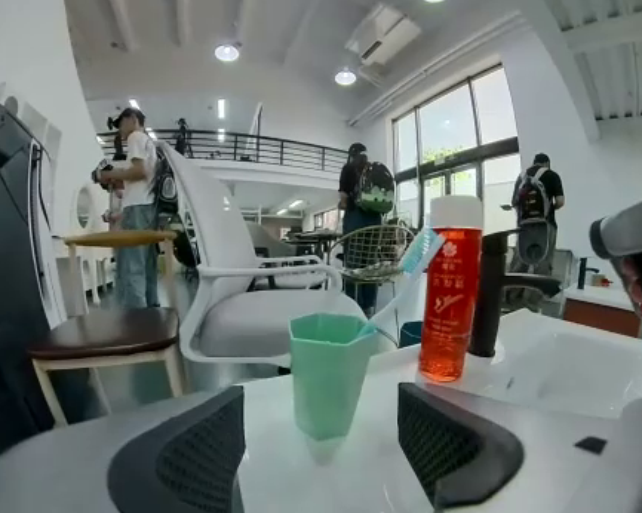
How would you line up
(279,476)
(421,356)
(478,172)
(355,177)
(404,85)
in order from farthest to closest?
(404,85) → (478,172) → (355,177) → (421,356) → (279,476)

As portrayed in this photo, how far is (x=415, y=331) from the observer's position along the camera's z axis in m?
0.889

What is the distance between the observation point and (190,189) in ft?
1.537

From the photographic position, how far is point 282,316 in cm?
54.1

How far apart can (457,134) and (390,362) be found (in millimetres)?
5608

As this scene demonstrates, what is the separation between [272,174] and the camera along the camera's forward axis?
555.7 cm

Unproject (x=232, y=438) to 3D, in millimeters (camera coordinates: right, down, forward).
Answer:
(-34, 67, 65)

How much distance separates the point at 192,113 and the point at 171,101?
0.607 metres

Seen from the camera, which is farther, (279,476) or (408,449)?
(279,476)

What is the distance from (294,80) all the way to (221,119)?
2205mm

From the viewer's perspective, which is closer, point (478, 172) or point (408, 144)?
point (478, 172)

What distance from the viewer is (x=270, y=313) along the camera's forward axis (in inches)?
22.27

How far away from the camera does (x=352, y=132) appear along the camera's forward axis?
618.6 cm

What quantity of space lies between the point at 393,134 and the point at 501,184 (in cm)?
319.2

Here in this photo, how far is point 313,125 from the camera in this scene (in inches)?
229.13

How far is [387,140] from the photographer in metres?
5.540

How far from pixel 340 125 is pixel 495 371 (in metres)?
6.989

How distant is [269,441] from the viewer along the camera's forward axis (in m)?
0.143

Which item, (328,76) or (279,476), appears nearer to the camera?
(279,476)

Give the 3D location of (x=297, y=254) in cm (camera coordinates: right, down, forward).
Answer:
(-16.3, -1.6, 153.7)

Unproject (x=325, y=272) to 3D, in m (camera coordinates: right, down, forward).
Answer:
(0.009, 0.030, 0.437)

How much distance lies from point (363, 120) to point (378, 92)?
891 millimetres

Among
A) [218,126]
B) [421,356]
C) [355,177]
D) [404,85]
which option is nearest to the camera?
[421,356]
